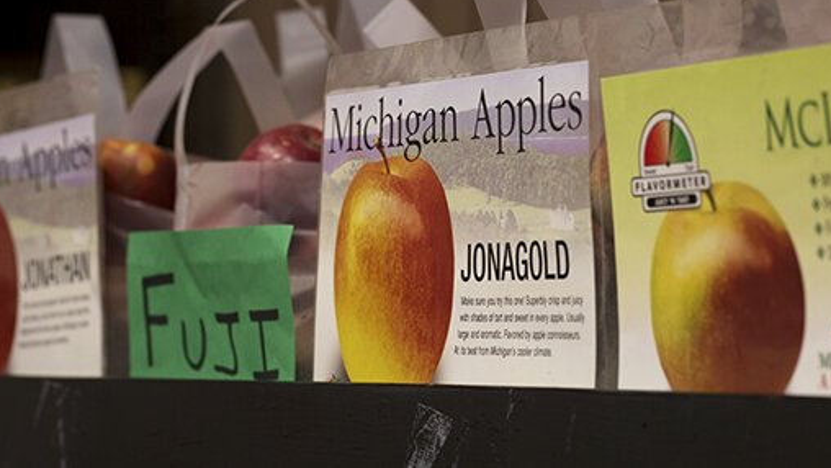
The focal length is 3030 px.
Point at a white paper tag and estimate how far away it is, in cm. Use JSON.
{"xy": [458, 233], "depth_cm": 123.7}
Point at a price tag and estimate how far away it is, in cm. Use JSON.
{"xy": [211, 305], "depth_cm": 137.0}
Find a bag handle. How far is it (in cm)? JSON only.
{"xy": [249, 82], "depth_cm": 151.6}
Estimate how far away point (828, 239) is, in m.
1.085
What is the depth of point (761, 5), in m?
1.121
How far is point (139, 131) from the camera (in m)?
1.534
